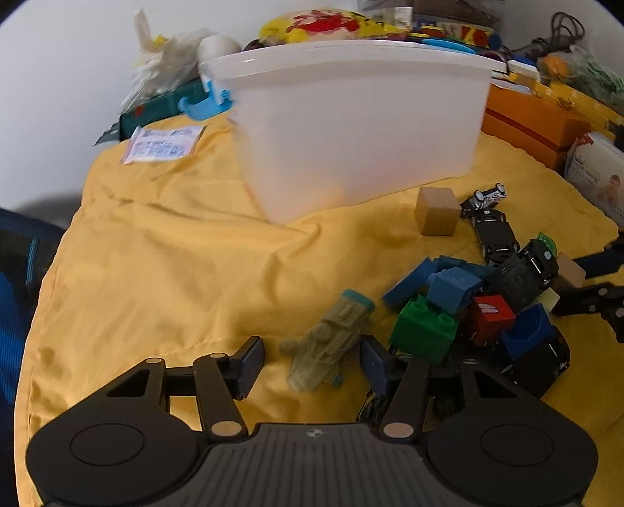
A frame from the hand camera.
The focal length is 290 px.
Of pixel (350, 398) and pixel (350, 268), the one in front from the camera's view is pixel (350, 398).
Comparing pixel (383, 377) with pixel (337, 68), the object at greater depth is pixel (337, 68).
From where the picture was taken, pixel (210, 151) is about 36.2 centimeters away.
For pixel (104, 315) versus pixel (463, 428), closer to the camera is pixel (463, 428).
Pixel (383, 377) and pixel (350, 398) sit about 4.7 centimeters from each other.
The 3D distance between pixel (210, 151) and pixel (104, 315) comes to 27.3 centimeters.
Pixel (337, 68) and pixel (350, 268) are 13.6 centimeters apart.
